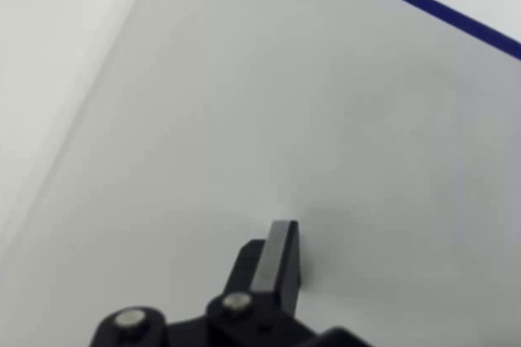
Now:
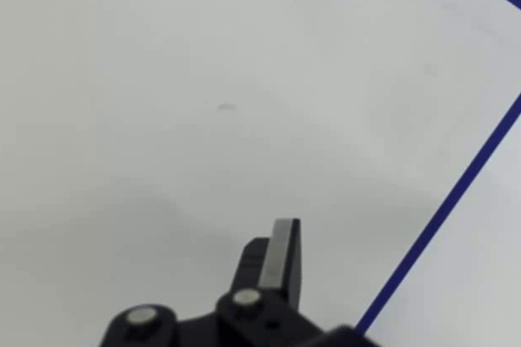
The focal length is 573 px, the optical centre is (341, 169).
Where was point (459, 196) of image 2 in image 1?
out of view
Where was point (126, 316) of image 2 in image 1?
on the gripper
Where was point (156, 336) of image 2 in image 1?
on the gripper
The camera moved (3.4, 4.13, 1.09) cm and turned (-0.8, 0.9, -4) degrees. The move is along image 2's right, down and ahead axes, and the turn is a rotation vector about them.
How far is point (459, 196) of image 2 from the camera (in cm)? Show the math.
Same point in image 1: out of view, so can't triangulate
Depth by eye ≈ 28.0 cm
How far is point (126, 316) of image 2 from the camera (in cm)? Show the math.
Same point in image 1: it moves with the camera, so can't triangulate
Depth by eye ≈ 11.0 cm
